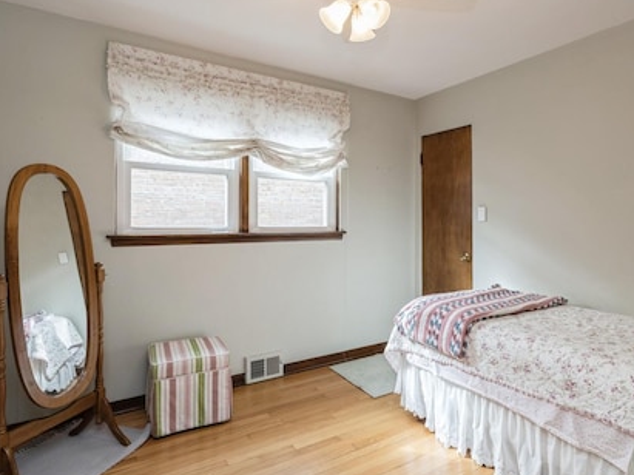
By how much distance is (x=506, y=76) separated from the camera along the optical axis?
9.61ft

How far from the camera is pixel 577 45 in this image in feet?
8.06

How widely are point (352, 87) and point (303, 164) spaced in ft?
3.01

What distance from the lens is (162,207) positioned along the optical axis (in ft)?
9.22

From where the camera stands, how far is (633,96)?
86.5 inches

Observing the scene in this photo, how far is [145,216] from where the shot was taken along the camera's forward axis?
9.06 ft

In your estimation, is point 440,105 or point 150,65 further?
point 440,105

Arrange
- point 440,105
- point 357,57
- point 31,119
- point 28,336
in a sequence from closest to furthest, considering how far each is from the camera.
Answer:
point 28,336, point 31,119, point 357,57, point 440,105

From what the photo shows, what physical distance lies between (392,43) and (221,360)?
2.36 metres

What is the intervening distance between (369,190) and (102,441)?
264 centimetres

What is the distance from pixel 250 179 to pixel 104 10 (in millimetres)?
1330

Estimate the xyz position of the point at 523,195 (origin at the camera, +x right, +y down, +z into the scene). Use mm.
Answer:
(1587, -324, 2844)

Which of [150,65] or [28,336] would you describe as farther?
[150,65]

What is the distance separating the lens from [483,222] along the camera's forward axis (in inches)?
124

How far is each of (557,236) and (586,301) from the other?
47cm

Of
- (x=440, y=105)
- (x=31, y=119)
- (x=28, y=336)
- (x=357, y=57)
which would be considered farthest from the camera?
(x=440, y=105)

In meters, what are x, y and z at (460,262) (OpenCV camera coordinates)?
(1.29, 0.23, 3.37)

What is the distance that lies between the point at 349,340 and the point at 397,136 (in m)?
1.98

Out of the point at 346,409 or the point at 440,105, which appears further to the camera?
the point at 440,105

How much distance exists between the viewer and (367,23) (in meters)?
1.69

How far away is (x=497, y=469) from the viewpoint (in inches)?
73.6

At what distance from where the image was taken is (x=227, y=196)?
119 inches

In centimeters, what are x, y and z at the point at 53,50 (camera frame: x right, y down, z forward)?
(-155, -112, 248)
